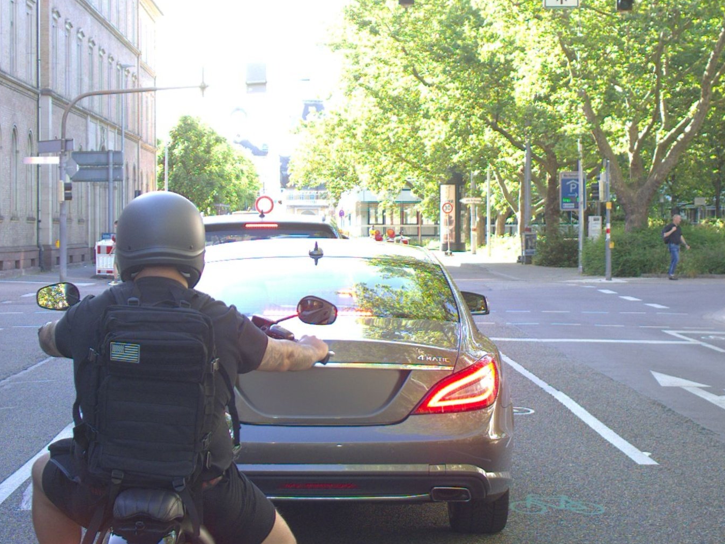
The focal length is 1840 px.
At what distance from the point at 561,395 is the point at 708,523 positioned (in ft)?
22.9

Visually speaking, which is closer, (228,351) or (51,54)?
(228,351)

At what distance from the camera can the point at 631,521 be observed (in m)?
9.59

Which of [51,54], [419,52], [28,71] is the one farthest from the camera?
[419,52]

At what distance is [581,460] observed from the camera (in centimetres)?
1197

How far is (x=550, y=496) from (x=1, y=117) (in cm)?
4234

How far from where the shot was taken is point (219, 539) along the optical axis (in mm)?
5058

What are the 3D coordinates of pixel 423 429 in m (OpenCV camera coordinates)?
(0.27, 0.68, 8.03)

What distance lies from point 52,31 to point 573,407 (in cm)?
4668

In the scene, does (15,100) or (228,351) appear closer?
(228,351)

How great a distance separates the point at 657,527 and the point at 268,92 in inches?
1698

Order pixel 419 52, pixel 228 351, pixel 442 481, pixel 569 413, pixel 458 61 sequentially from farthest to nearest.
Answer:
pixel 419 52
pixel 458 61
pixel 569 413
pixel 442 481
pixel 228 351

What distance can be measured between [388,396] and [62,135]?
176 ft

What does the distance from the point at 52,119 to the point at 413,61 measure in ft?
66.8

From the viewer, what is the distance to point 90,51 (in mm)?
66898

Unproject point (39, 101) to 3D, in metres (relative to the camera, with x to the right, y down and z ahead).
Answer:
(-10.10, -5.32, 57.27)

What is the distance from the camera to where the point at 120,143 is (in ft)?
249

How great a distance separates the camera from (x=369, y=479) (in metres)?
7.86

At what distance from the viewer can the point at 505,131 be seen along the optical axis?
251 feet

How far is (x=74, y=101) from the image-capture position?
62838 mm

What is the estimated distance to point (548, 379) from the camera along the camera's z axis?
60.4 ft

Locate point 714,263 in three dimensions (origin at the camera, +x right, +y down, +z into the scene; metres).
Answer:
(10.17, -0.25, 53.20)

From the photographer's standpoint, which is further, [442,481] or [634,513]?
[634,513]
